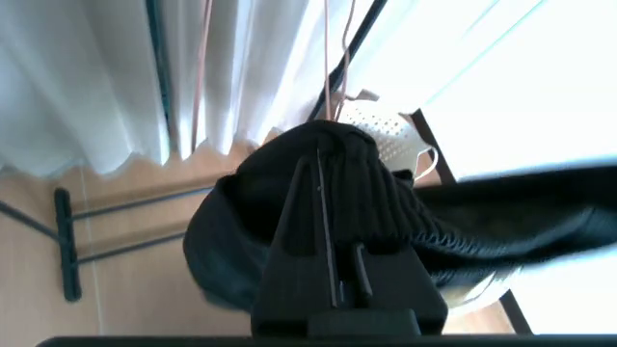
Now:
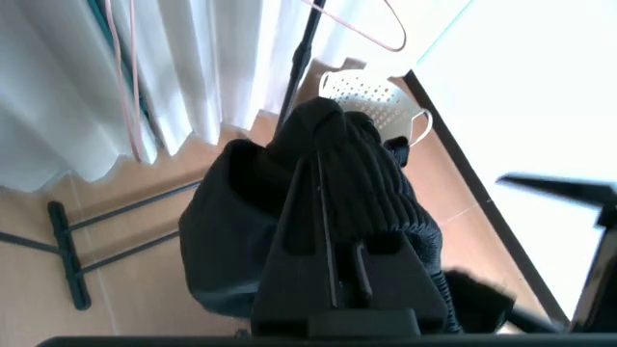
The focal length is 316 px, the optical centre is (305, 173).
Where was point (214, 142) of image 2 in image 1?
[225, 151]
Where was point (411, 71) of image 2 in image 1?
[419, 110]
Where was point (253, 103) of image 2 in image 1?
[268, 119]
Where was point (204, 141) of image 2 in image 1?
[216, 149]
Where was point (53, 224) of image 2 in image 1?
[57, 210]
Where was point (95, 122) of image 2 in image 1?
[119, 117]
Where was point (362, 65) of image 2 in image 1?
[376, 97]
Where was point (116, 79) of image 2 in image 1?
[151, 78]
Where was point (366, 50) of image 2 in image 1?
[381, 83]
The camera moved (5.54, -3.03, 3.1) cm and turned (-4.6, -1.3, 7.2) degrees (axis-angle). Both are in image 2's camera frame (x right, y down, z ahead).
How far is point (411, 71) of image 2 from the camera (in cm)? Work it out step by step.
Same point in image 1: (419, 110)
Lens distortion: small
With the camera's turn undone = (419, 110) rotated by (4.6, 1.3, -7.2) degrees = (419, 68)
Shift in x = 419 − 411 = 8 px, too small to triangulate
Depth by eye ≈ 171.4 cm
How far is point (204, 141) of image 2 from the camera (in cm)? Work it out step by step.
Same point in image 1: (216, 149)
Lens distortion: small
With the camera's turn undone = (216, 149) rotated by (4.6, 1.3, -7.2) degrees = (219, 135)
Shift in x = 219 − 204 = 15 px
Pixels from centre = 219 − 305 = -86 px
Depth = (focal length × move right − pixels from centre × move ahead) ÷ shift = (316 × 5.54 − (-86) × 3.1) ÷ 15 = (1750.64 − (-266.6)) ÷ 15 = 2017.24 ÷ 15 = 134.5 cm
